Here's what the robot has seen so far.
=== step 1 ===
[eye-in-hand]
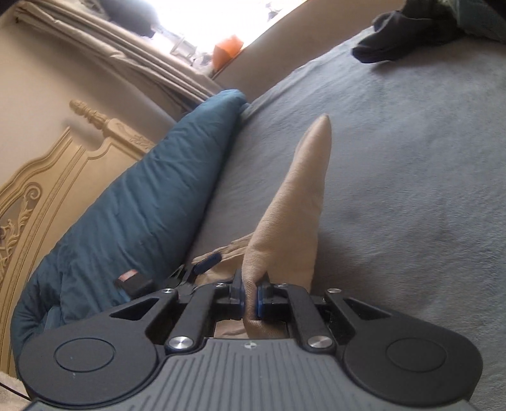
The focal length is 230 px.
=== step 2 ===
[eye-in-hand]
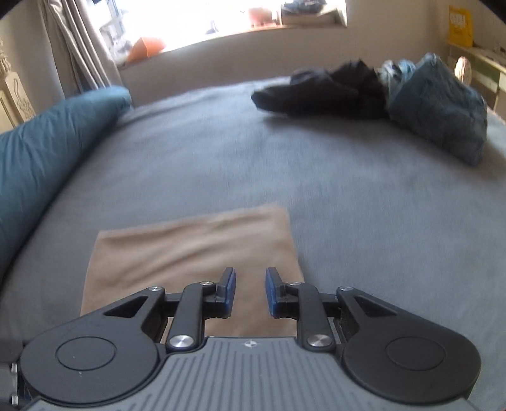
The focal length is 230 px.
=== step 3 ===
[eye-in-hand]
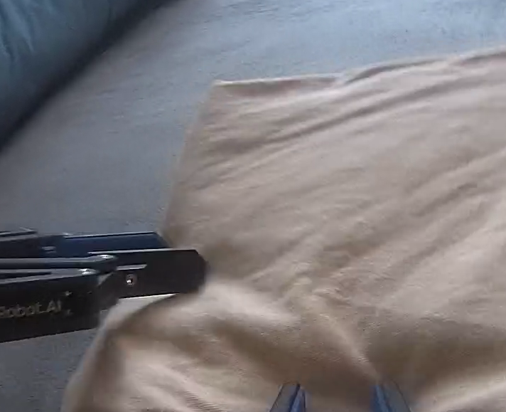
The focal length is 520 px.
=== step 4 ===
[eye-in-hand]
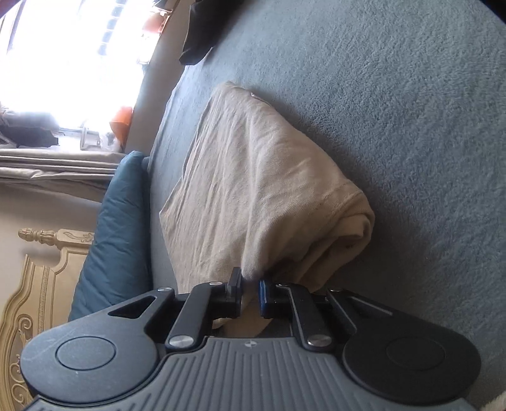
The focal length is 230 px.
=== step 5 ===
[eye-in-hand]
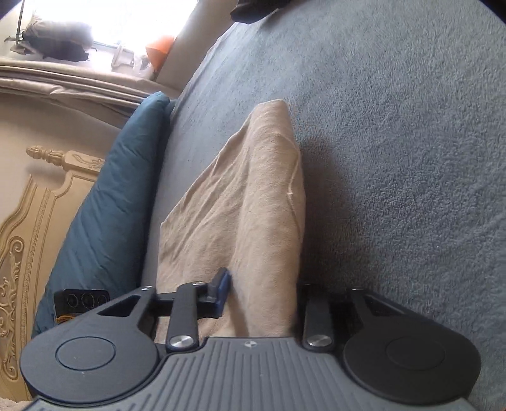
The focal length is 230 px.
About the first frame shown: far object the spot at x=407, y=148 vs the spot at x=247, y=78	The spot at x=247, y=78
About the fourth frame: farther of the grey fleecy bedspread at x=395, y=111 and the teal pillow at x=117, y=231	The teal pillow
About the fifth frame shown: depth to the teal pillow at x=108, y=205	60.2 cm
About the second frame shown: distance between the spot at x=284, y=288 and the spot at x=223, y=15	212.5 cm
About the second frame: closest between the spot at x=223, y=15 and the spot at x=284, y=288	The spot at x=284, y=288
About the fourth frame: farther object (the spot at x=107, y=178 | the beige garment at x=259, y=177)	The spot at x=107, y=178
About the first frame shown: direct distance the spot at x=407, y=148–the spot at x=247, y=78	143.1 cm
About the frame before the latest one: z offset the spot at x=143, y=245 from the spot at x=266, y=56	43.2 cm
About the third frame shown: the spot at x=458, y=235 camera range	18.9 cm
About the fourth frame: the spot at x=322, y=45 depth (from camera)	15.8 cm
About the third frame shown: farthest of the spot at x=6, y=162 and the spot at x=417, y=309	The spot at x=6, y=162
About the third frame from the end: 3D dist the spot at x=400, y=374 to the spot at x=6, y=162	49.3 cm
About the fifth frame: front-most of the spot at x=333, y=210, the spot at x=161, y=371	The spot at x=161, y=371
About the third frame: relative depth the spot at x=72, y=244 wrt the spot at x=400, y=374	8.1 cm
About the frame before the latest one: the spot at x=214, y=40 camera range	42.7 cm
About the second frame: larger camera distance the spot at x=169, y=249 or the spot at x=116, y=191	The spot at x=116, y=191
